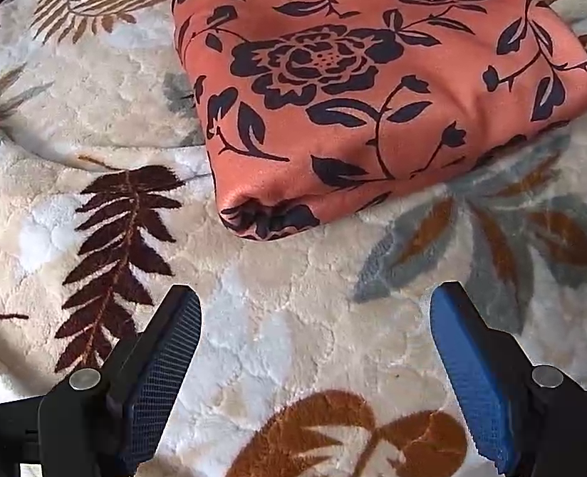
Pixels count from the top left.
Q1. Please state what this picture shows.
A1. The picture shows an orange fabric item with a dark floral print lying on a leaf-patterned blanket, with two gripper fingers in the foreground.

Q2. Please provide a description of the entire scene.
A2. A cream-coloured, textured blanket decorated with brown, maroon and grey leaves fills most of the view. An orange fabric item printed with dark flowers and leaves rests on it at the top of the image. The two fingers of a gripper, black with blue inner surfaces, extend into view from the lower left and lower right.

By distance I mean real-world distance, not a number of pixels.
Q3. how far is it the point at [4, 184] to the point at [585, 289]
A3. 38.8 cm.

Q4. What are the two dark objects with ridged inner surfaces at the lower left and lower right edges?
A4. They are the fingers of a gripper.

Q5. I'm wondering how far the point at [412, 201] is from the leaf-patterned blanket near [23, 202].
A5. 25.6 cm.

